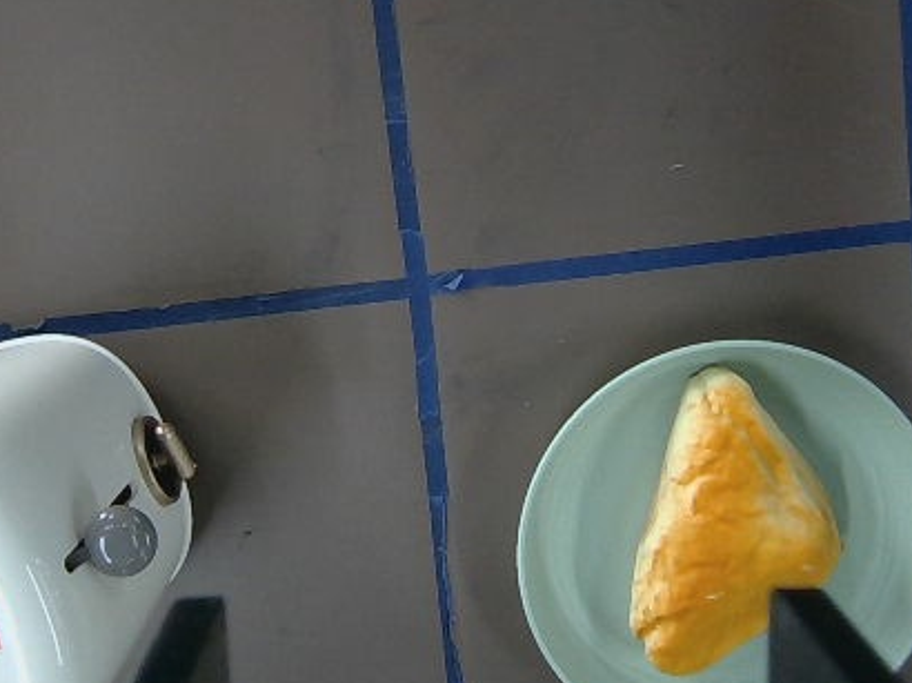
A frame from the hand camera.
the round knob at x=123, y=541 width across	24 mm.
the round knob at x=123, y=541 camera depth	347 mm.
